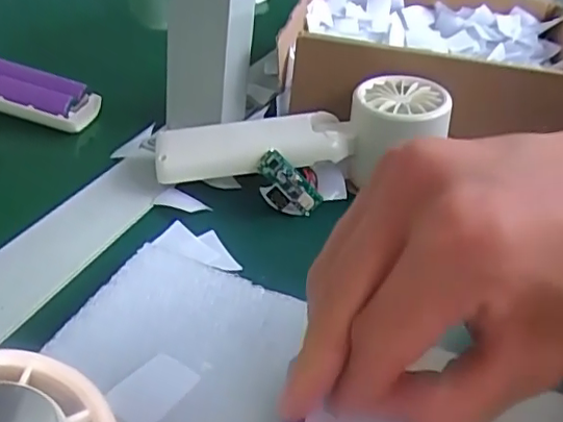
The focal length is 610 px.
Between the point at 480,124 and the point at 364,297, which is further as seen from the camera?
the point at 480,124

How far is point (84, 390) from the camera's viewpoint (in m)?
0.152

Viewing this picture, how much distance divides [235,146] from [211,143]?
0.045 feet

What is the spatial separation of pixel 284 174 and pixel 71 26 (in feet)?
2.377

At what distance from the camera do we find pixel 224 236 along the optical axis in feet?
1.020

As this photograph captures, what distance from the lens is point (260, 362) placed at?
0.233 metres

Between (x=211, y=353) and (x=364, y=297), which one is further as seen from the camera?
(x=211, y=353)

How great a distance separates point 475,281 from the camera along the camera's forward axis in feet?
0.464

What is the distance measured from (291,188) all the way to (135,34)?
0.617 meters

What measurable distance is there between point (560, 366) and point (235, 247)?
17.5 cm

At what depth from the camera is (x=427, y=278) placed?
144 millimetres

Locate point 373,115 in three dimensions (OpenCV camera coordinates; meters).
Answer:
(0.050, -0.052, 0.330)

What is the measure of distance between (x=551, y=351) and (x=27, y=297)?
206mm

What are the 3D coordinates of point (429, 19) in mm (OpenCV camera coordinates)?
(126, -164, 521)

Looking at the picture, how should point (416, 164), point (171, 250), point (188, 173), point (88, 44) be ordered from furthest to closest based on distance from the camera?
point (88, 44), point (188, 173), point (171, 250), point (416, 164)

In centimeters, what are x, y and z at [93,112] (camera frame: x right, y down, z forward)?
(-12.5, -6.6, 40.2)

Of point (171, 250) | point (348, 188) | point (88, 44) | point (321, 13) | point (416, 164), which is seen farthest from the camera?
point (88, 44)

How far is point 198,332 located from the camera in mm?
242

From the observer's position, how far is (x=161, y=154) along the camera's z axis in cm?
33.0

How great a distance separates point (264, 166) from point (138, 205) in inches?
2.83

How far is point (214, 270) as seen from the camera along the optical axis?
27.5 cm

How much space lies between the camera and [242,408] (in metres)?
0.213

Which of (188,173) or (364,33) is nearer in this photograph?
(188,173)
